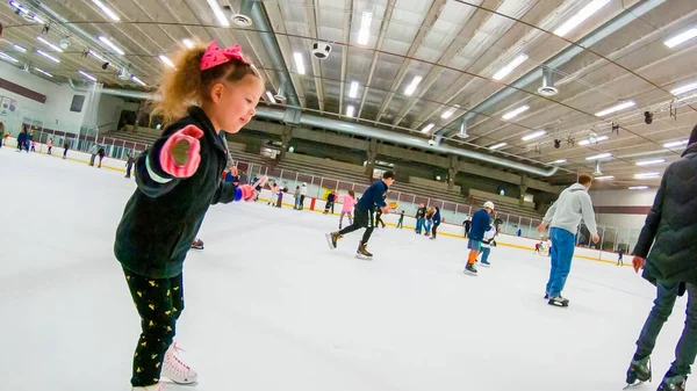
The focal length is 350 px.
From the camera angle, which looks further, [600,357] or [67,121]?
[67,121]

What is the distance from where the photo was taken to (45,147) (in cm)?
1959

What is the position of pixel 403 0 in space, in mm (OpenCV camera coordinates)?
(1399, -4949, 8875)

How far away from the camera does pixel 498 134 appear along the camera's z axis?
1903 cm

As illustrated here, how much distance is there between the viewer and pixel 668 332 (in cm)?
307

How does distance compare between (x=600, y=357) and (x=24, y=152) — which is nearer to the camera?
(x=600, y=357)

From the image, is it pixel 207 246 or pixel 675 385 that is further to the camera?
pixel 207 246

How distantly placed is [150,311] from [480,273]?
16.2 feet

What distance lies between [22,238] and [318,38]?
10.5 metres

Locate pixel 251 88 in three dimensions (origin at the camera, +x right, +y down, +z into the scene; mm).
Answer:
(-306, -338, 1105)

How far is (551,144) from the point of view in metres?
19.2

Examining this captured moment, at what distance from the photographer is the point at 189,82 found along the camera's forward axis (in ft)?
3.61

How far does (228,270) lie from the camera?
2.74 meters

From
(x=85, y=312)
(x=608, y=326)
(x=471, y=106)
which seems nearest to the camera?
(x=85, y=312)

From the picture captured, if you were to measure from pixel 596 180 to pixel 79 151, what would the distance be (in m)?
34.6

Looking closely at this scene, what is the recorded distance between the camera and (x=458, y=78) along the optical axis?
12.9 meters

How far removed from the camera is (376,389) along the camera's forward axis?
1.34 meters

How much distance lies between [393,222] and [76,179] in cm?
1246

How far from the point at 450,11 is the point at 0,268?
9.90m

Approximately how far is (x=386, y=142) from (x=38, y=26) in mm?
20635

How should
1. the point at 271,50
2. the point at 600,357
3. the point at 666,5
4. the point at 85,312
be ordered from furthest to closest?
the point at 271,50
the point at 666,5
the point at 600,357
the point at 85,312

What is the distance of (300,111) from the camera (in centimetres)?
2028

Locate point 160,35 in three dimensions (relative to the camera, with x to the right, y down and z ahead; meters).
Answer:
(-7.70, -6.58, 14.37)
